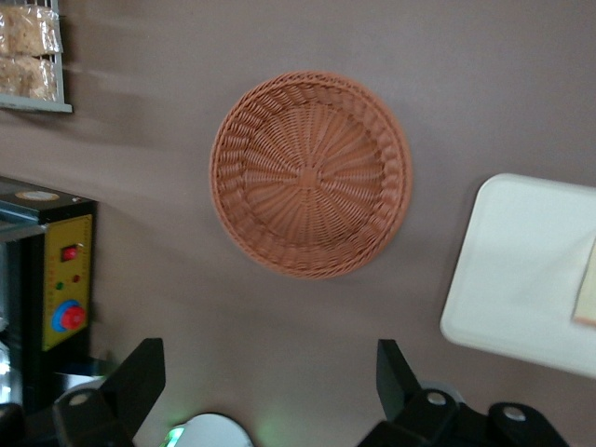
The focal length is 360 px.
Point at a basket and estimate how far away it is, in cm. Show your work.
Position in the image: (309, 174)
Endpoints: (311, 72), (311, 277)
Apparent span = 277 − 72 = 205 px
Actual span ≈ 28.9 cm
Distance from the camera = focal length × actual span / apparent span = 360 × 28.9 / 205 = 50.8 cm
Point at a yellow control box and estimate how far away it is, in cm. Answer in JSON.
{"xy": [65, 279], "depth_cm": 61.9}
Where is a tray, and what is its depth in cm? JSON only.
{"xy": [522, 270], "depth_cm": 53.0}
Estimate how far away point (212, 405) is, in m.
0.701
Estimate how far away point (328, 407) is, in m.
0.648
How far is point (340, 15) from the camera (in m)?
0.511
